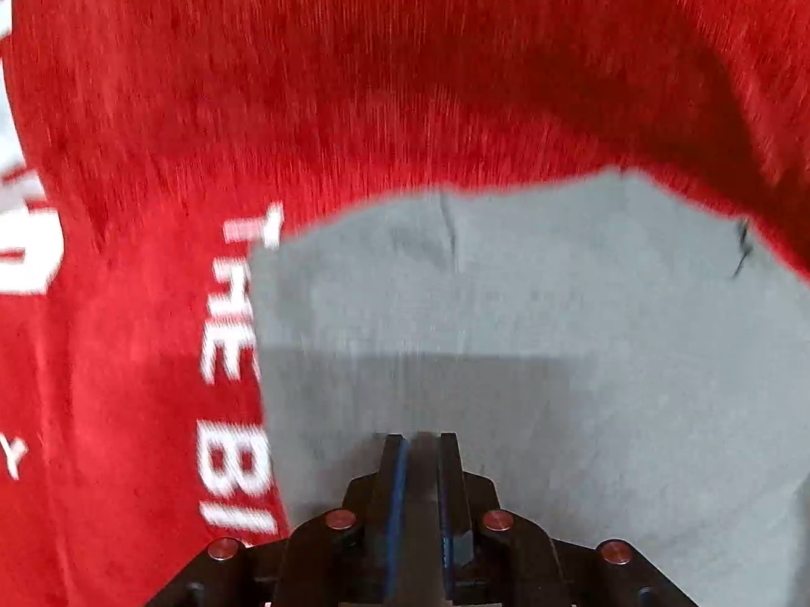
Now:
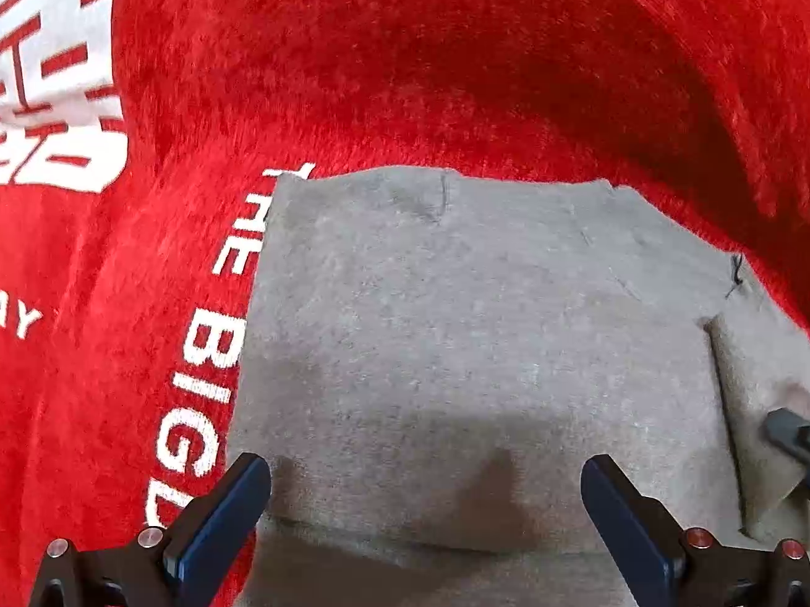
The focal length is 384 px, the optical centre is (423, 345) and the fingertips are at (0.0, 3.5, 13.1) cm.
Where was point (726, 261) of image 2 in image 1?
[733, 232]
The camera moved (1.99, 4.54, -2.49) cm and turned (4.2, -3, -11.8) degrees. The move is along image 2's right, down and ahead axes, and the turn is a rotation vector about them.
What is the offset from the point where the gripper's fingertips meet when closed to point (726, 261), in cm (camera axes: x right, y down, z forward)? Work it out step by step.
In image 1: (733, 232)
Lens distortion: too large to triangulate
Depth by eye ≈ 21.5 cm
Right of the camera ≈ 22.8 cm
Down from the camera ≈ -6.3 cm
Offset = (right, down, depth) − fingertips = (22.8, -6.3, 21.5) − (0.0, 3.5, 13.1) = (22.8, -9.8, 8.4) cm
Is that point where the fingertips would close? no
